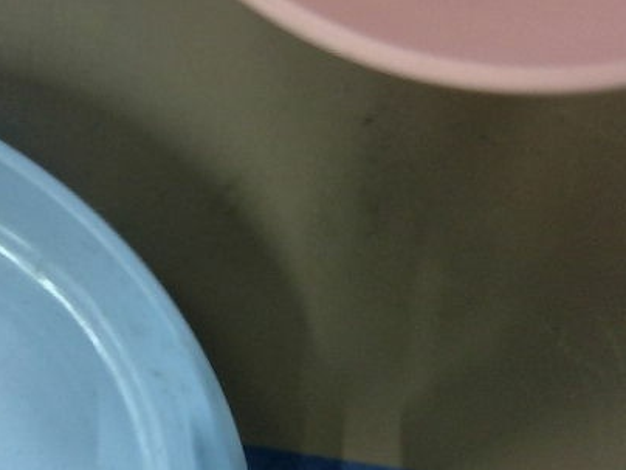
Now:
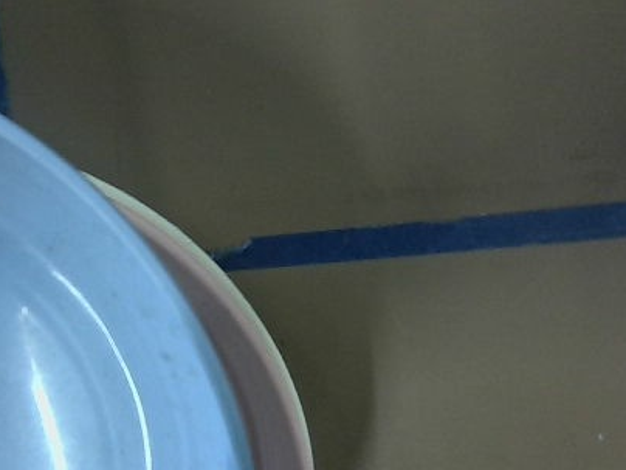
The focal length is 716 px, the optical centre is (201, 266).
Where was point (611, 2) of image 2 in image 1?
out of view
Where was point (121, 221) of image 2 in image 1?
moved
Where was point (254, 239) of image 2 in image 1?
out of view
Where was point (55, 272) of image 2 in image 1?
moved
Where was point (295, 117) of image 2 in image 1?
out of view
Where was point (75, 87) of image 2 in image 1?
out of view
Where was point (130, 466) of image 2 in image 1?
out of view
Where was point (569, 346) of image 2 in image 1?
out of view
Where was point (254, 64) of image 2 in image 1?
out of view
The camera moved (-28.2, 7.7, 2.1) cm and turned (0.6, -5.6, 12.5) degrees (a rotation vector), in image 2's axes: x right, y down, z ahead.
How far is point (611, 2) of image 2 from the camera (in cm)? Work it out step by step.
Same point in image 1: out of view, so can't triangulate
Estimated depth ≈ 18.1 cm
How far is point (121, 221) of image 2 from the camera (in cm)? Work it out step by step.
Same point in image 1: it moved, so can't triangulate
Estimated depth ≈ 16.9 cm
